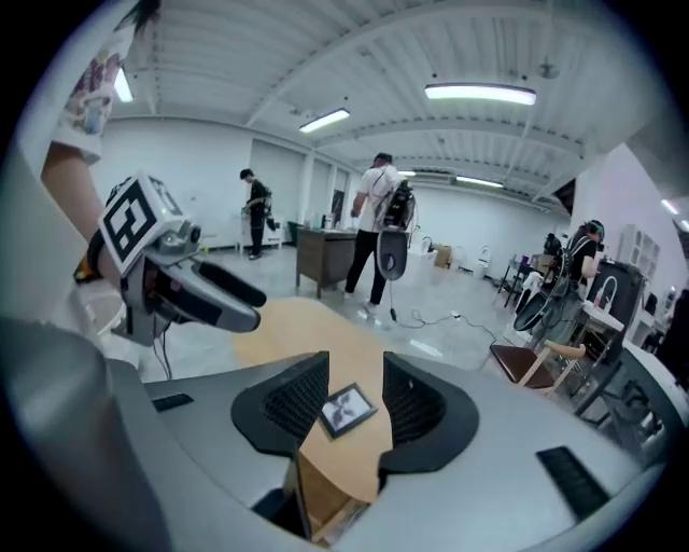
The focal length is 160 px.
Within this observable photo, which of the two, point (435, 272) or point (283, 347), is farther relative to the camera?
point (435, 272)

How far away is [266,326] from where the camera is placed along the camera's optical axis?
2.188 ft

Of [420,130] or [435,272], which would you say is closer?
[420,130]

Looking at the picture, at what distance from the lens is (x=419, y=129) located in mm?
2138

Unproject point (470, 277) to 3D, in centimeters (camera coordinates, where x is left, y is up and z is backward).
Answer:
(-339.2, -4.7, -405.9)

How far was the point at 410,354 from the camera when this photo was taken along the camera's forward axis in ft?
4.012

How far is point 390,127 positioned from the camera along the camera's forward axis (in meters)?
2.416

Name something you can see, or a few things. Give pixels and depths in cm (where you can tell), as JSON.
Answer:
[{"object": "wooden bench", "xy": [312, 325], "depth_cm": 73.7}, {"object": "drawer", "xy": [317, 496]}]

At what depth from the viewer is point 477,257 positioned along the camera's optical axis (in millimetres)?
4289

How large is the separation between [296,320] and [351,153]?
5213 millimetres

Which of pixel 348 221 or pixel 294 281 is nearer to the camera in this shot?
pixel 294 281

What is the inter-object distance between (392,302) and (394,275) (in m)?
0.787

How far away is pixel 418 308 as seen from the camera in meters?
1.981

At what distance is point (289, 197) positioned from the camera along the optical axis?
4201mm

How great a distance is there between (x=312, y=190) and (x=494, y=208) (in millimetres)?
5521

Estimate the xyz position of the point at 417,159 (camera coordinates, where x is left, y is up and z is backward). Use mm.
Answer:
(-1755, 3182, -3688)

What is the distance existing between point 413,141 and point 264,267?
13.460ft

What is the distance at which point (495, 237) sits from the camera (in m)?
3.820
